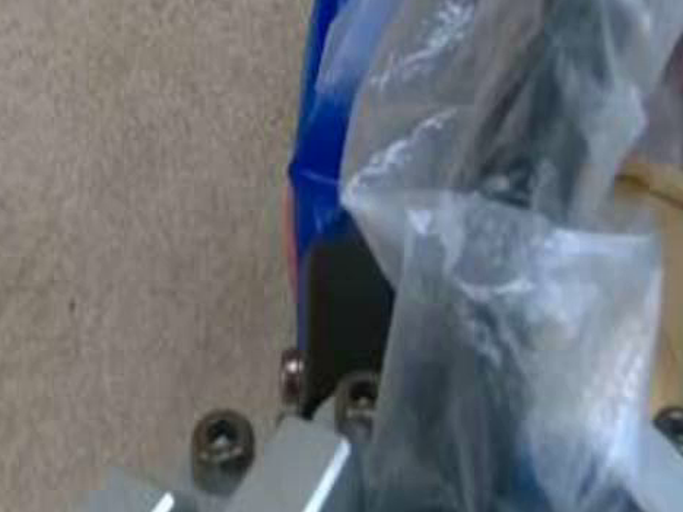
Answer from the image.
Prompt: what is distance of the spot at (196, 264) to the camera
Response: 36.0 centimetres

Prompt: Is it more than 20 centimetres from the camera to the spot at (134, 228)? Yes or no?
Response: Yes

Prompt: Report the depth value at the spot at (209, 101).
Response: 36.4 centimetres

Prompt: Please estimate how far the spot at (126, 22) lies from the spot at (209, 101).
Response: 5.1 centimetres

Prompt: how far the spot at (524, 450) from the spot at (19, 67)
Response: 32.7 centimetres

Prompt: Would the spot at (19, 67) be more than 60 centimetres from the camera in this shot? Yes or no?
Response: No

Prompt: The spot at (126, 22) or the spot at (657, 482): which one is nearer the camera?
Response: The spot at (657, 482)

